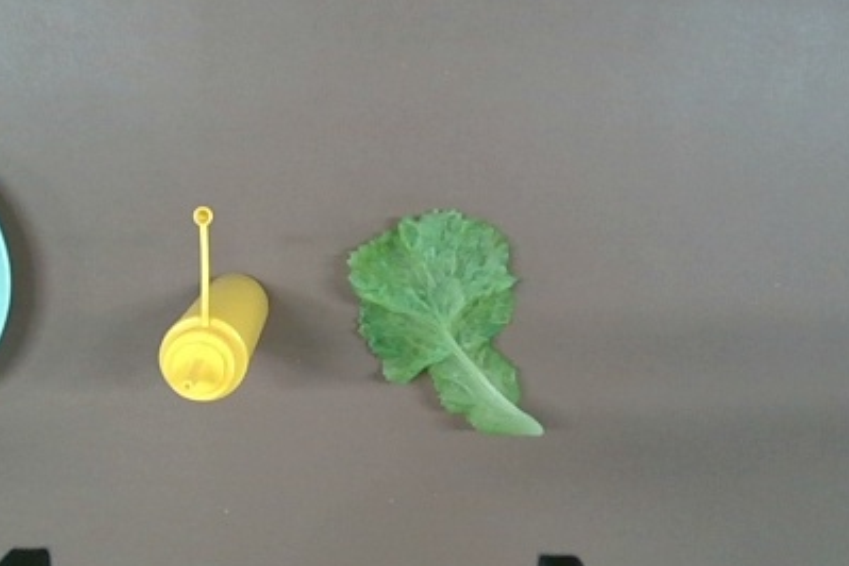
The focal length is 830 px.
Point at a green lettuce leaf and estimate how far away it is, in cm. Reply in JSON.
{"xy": [433, 281], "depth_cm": 55.9}
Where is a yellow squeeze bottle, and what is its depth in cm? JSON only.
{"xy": [207, 350], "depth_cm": 42.8}
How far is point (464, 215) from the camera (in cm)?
56.8
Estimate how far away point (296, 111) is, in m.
0.56
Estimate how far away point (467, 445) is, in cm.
59.5
